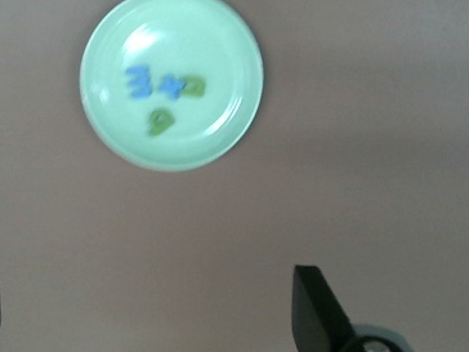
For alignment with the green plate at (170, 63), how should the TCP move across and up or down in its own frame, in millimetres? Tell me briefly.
Move 3 millimetres to the right and 73 millimetres up.

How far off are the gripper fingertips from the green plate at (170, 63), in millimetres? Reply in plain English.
Straight-line range from the fingertips to the green plate at (170, 63): 419 millimetres.

